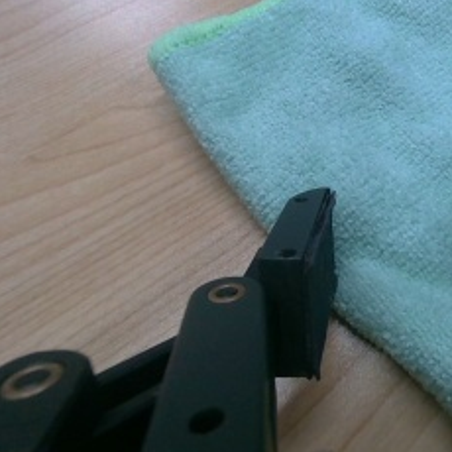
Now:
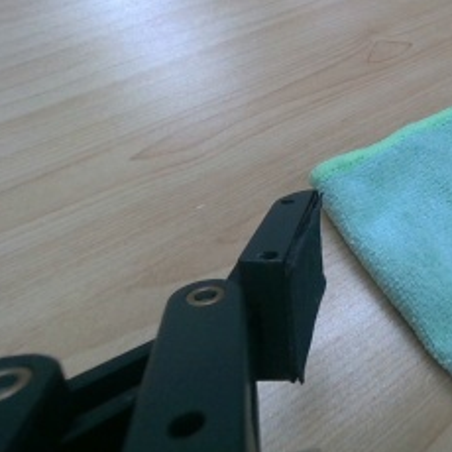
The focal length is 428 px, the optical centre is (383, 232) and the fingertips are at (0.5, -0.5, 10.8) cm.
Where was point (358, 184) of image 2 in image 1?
[216, 63]
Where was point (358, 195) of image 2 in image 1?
[214, 79]
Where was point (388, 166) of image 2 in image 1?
[260, 37]
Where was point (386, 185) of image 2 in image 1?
[258, 65]
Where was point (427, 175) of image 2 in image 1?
[318, 48]
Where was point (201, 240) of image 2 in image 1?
[7, 160]
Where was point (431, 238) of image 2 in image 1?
[317, 132]
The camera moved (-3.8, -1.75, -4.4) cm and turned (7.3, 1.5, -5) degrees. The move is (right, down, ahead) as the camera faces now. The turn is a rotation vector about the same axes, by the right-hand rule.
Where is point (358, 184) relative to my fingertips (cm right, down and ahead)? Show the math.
Same point in image 1: (216, 63)
Lens distortion: small
With the camera's turn undone = (216, 63) rotated by (-7.3, -1.5, 5) degrees = (223, 108)
Disparity in x = 223 - 358 = -135 px
Pixels from centre = 223 - 383 = -160 px
Depth = (focal length * move right - pixels from centre * move ahead) / disparity = (428 * (-3.8) - (-160) * (-4.4)) / (-135) = (-1626.4 - 704) / (-135) = -2330.4 / (-135) = 17.3 cm
Right of the camera = (x - centre x) * depth / focal length = (358 - 383) * 17.3 / 428 = -1.0 cm
Down from the camera = (y - centre y) * depth / focal length = (184 - 232) * 17.3 / 428 = -1.9 cm
From the fingertips = (right, down, depth) - fingertips = (-1.0, -1.9, 17.3) - (0.5, -0.5, 10.8) = (-1.5, -1.4, 6.5) cm
Between the fingers? no
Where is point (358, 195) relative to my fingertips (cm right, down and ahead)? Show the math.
Same point in image 1: (214, 79)
Lens distortion: small
With the camera's turn undone = (214, 79) rotated by (-7.3, -1.5, 5) degrees = (219, 123)
Disparity in x = 219 - 358 = -139 px
Pixels from centre = 219 - 383 = -164 px
Depth = (focal length * move right - pixels from centre * move ahead) / disparity = (428 * (-3.8) - (-164) * (-4.4)) / (-139) = (-1626.4 - 721.6) / (-139) = -2348 / (-139) = 16.9 cm
Right of the camera = (x - centre x) * depth / focal length = (358 - 383) * 16.9 / 428 = -1.0 cm
Down from the camera = (y - centre y) * depth / focal length = (195 - 232) * 16.9 / 428 = -1.5 cm
From the fingertips = (right, down, depth) - fingertips = (-1.0, -1.5, 16.9) - (0.5, -0.5, 10.8) = (-1.5, -1.0, 6.1) cm
Between the fingers? no
